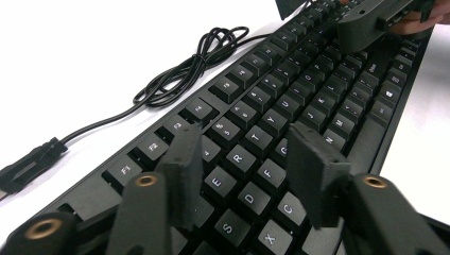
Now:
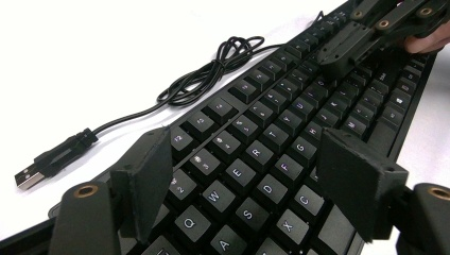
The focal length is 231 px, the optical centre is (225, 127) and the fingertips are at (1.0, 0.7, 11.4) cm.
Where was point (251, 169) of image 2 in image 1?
[232, 178]
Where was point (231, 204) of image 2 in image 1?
[211, 217]
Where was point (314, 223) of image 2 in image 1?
[298, 233]
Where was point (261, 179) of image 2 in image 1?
[242, 187]
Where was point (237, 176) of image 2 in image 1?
[216, 186]
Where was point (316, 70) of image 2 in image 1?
[304, 63]
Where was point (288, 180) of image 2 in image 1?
[271, 187]
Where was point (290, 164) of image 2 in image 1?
[273, 169]
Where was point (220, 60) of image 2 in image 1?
[201, 54]
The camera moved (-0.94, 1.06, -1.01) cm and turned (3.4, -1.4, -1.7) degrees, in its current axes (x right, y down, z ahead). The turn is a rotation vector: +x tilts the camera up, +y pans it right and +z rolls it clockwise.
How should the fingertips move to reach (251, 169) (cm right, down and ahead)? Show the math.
In image 1: (232, 178)
Lens distortion: small
Without the rotation = (232, 178) rotated by (-3.4, 1.4, 1.7) degrees = (236, 193)
Disparity in y = 193 - 169 = 24 px
Pixels from centre = 193 - 127 = 66 px
Depth = (focal length * move down - pixels from centre * move ahead) / disparity = (231 * 1.06 - 66 * (-1.01)) / 24 = (244.86 - (-66.66)) / 24 = 311.52 / 24 = 13.0 cm
Right of the camera = (x - centre x) * depth / focal length = (251 - 225) * 13.0 / 231 = 1.5 cm
Down from the camera = (y - centre y) * depth / focal length = (169 - 127) * 13.0 / 231 = 2.4 cm
Offset = (right, down, depth) - fingertips = (1.5, 2.4, 13.0) - (1.0, 0.7, 11.4) = (0.5, 1.7, 1.6) cm
Is that point where the fingertips would close? no
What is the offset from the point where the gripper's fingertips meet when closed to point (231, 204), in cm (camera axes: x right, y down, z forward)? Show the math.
In image 1: (211, 217)
Lens distortion: small
Without the rotation = (211, 217) rotated by (-3.4, 1.4, 1.7) degrees = (213, 233)
Disparity in y = 233 - 204 = 29 px
Pixels from centre = 233 - 127 = 106 px
Depth = (focal length * move down - pixels from centre * move ahead) / disparity = (231 * 1.06 - 106 * (-1.01)) / 29 = (244.86 - (-107.06)) / 29 = 351.92 / 29 = 12.1 cm
Right of the camera = (x - centre x) * depth / focal length = (231 - 225) * 12.1 / 231 = 0.3 cm
Down from the camera = (y - centre y) * depth / focal length = (204 - 127) * 12.1 / 231 = 4.0 cm
Offset = (right, down, depth) - fingertips = (0.3, 4.0, 12.1) - (1.0, 0.7, 11.4) = (-0.7, 3.3, 0.7) cm
Is that point where the fingertips would close? no
